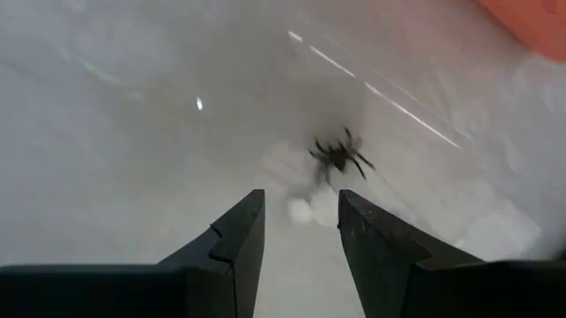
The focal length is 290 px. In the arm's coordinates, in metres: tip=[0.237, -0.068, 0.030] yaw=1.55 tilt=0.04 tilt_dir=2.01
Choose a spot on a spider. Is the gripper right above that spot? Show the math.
Spider: at (332, 155)
Where the gripper would land: (299, 170)
Error right in the image ≈ 0.017 m
Error up in the image ≈ 0.006 m
Image right, in the arm's axes = (cos(yaw), sin(yaw)) = (cos(1.55), sin(1.55)) = (0.021, 1.000)
Image up, in the arm's axes = (-sin(yaw), cos(yaw)) = (-1.000, 0.021)
Move = error right × image right + error up × image up = 0.017 × (0.021, 1.000) + 0.006 × (-1.000, 0.021) = (-0.006, 0.017) m
New position = tip + move = (0.237, -0.068) + (-0.006, 0.017) = (0.231, -0.051) m
Length of the move = √((-0.006)² + 0.017²) = 0.018 m
Lined up (within 0.02 m)? 0.018 < 0.02, so yes
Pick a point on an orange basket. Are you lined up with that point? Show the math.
Orange basket: at (533, 18)
Where the gripper would land: (299, 170)
Error right in the image ≈ 0.090 m
Error up in the image ≈ 0.069 m
Image right, in the arm's axes = (cos(yaw), sin(yaw)) = (cos(1.55), sin(1.55)) = (0.021, 1.000)
Image up, in the arm's axes = (-sin(yaw), cos(yaw)) = (-1.000, 0.021)
Move = error right × image right + error up × image up = 0.090 × (0.021, 1.000) + 0.069 × (-1.000, 0.021) = (-0.067, 0.091) m
New position = tip + move = (0.237, -0.068) + (-0.067, 0.091) = (0.170, 0.023) m
Length of the move = √((-0.067)² + 0.091²) = 0.113 m
Lined up (within 0.02 m)? 0.113 ≥ 0.02, so no
